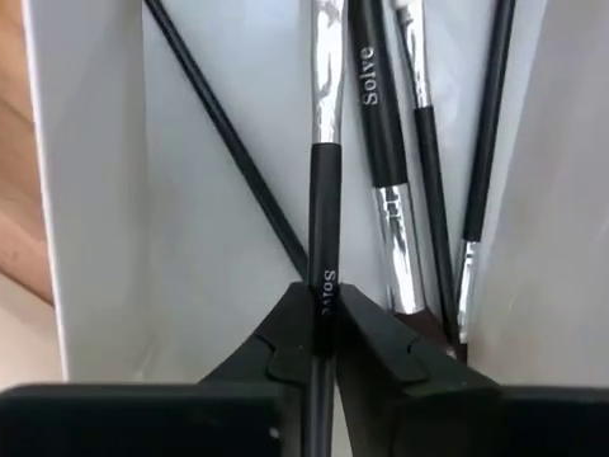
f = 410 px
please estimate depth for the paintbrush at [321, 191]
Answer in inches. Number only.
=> 3.9
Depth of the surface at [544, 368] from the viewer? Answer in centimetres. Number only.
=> 12.8
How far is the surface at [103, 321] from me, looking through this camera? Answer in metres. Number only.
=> 0.114
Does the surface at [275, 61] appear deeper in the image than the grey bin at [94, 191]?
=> Yes
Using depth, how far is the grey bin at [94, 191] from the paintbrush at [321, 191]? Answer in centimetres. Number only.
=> 5.8
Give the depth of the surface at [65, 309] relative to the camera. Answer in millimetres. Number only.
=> 94
